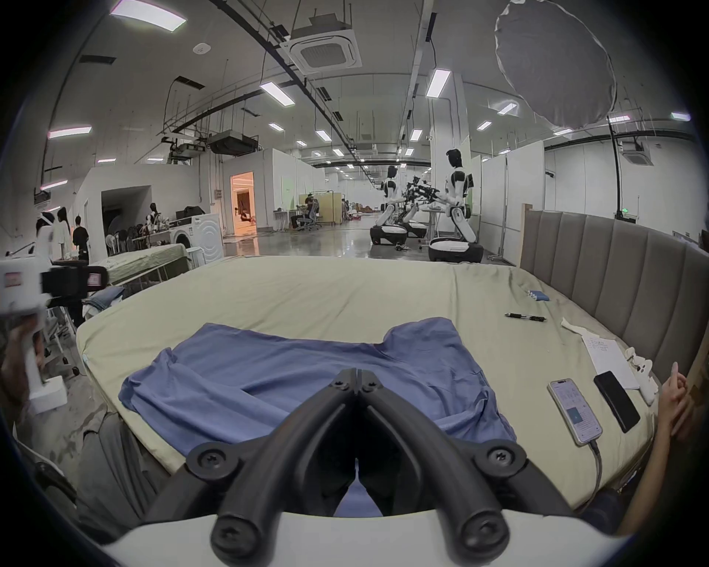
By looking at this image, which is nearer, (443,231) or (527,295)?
(527,295)

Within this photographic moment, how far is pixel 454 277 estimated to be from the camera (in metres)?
0.839

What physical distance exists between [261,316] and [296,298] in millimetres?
142

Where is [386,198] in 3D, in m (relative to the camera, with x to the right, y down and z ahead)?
(0.619, -1.641, 3.785)

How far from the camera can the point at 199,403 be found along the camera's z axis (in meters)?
0.242

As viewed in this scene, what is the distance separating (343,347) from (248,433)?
0.795ft

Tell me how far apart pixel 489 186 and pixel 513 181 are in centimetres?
88.2

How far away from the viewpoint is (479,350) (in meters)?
0.388

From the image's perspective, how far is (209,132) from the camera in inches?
193.70

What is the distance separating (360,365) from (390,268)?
673 millimetres

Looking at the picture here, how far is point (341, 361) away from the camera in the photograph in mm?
375

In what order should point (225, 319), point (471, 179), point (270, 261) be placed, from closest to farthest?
point (225, 319) → point (270, 261) → point (471, 179)

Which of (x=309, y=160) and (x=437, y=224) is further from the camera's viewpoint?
(x=309, y=160)

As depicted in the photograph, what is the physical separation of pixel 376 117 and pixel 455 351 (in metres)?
8.942

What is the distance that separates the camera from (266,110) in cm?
573.3

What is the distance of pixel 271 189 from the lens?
655.9cm

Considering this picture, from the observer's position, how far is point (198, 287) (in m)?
0.775

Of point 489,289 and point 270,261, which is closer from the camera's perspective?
point 489,289

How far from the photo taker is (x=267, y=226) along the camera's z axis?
23.199 ft

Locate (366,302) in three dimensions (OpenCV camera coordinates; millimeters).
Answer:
(37, 56, 626)

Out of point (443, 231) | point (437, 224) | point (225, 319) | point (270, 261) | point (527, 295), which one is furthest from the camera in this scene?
point (443, 231)

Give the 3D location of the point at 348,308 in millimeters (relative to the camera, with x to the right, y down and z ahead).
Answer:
(-17, 70, 589)

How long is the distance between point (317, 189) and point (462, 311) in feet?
26.925
